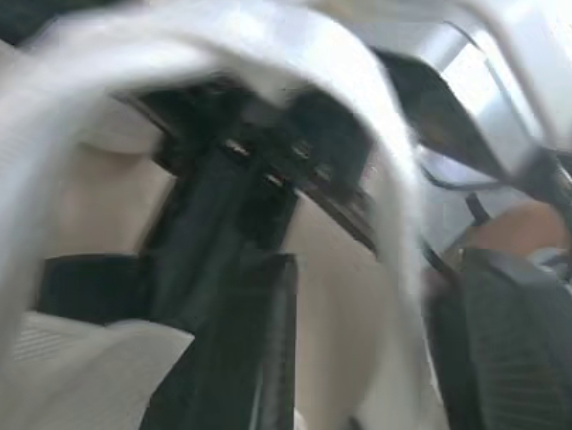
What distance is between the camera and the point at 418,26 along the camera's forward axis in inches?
4.07

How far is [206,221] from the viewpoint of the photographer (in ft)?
0.46

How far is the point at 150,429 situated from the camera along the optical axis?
0.06 meters

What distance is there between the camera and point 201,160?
0.15 m

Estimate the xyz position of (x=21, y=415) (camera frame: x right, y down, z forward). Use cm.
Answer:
(-4.2, 3.2, 9.1)

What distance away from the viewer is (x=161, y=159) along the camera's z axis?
0.16 m

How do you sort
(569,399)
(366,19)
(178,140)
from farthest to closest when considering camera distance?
(178,140) → (366,19) → (569,399)

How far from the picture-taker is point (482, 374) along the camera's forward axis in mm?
80

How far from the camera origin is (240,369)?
0.213ft

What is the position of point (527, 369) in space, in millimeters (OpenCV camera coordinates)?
(30, 19, 67)

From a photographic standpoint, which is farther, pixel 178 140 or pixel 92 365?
pixel 178 140

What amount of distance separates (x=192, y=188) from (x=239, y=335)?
0.08 m

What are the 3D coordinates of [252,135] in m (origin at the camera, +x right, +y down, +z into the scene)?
(-0.008, -0.019, 0.138)

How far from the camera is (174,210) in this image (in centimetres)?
14.3

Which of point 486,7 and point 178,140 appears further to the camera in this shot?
point 178,140

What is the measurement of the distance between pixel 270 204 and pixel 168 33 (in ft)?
0.26

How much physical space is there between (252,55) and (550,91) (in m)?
0.07

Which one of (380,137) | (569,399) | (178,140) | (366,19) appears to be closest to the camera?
(569,399)

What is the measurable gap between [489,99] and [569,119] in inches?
0.92

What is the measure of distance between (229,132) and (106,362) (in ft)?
0.21

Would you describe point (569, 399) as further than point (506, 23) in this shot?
No

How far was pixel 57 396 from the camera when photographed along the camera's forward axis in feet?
0.32
